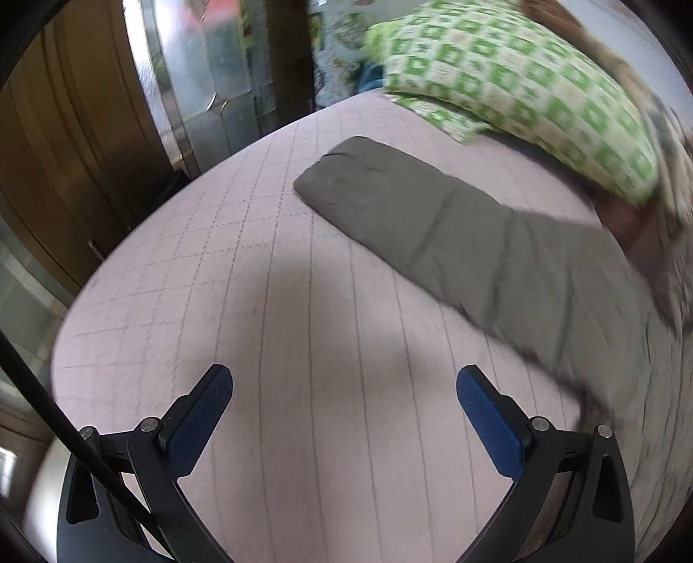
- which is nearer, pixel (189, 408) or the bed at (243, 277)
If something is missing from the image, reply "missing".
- Pixel (189, 408).
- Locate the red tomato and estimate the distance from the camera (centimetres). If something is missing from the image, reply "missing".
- missing
